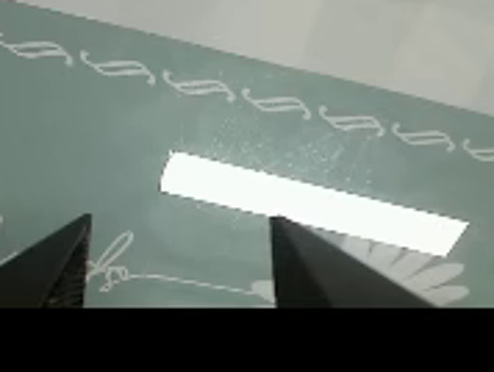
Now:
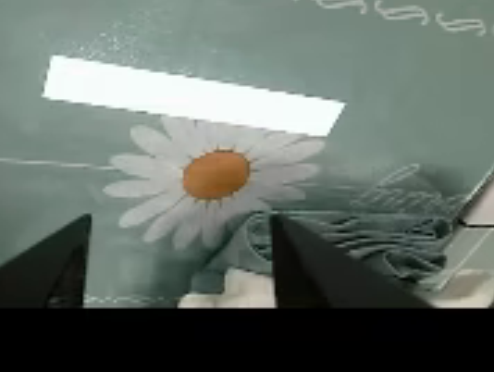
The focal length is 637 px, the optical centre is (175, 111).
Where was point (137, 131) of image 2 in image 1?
hidden
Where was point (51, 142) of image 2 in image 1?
[198, 264]
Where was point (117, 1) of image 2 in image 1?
[277, 141]
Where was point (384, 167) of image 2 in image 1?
out of view
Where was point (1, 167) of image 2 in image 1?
[149, 282]
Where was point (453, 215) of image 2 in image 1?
out of view
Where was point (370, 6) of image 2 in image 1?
out of view
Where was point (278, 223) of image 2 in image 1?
on the gripper
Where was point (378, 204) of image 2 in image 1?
out of view
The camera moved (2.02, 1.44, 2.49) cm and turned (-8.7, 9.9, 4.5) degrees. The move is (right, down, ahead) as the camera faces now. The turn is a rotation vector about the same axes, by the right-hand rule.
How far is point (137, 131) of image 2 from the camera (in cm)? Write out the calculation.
Same point in image 1: hidden, so can't triangulate
Depth ~ 33.0 cm
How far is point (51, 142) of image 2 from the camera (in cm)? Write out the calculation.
Same point in image 1: (198, 264)
Lens distortion: small
Without the rotation = (198, 264) rotated by (8.7, -9.9, -4.5) degrees = (96, 167)
Parallax in x = 96 - 51 = 45 px
Pixels from centre = 96 - 175 = -79 px
Depth = (focal length * move right - pixels from centre * move ahead) / parallax = (637 * 2.02 - (-79) * 2.49) / 45 = (1286.74 - (-196.71)) / 45 = 1483.45 / 45 = 33.0 cm
